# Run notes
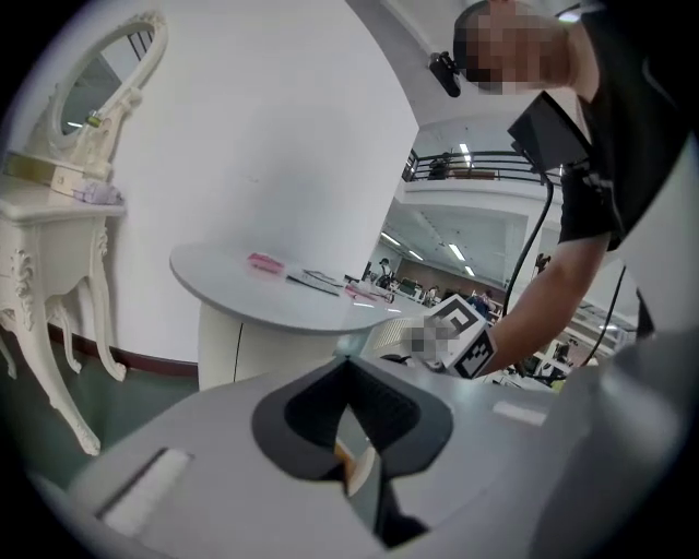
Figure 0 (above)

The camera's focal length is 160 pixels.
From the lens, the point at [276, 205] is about 67 cm away.
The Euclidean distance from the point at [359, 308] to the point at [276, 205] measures 59 cm.
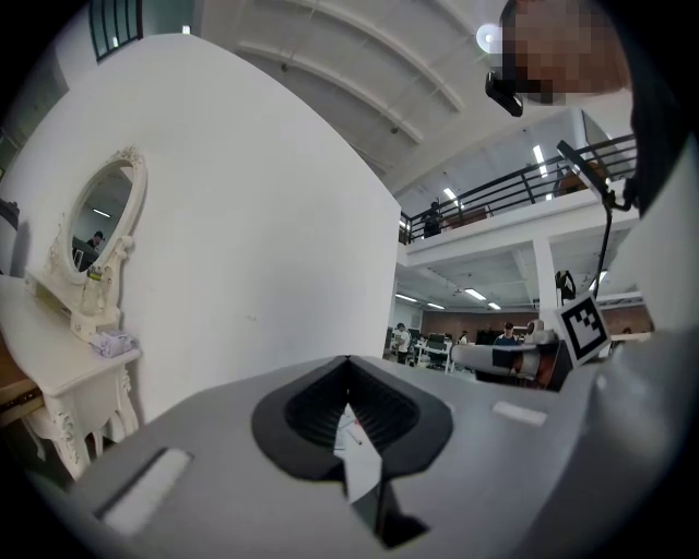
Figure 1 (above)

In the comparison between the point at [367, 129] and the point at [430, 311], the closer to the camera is the point at [367, 129].
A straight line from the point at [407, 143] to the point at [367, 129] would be 124 cm long.
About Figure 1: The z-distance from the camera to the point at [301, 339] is 76 cm.
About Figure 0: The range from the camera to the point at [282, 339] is 28 cm.
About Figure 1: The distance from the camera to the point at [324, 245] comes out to 87 cm.
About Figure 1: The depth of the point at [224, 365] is 57 cm.
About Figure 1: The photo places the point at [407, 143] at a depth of 387 cm.
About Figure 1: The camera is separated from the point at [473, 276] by 332 cm.
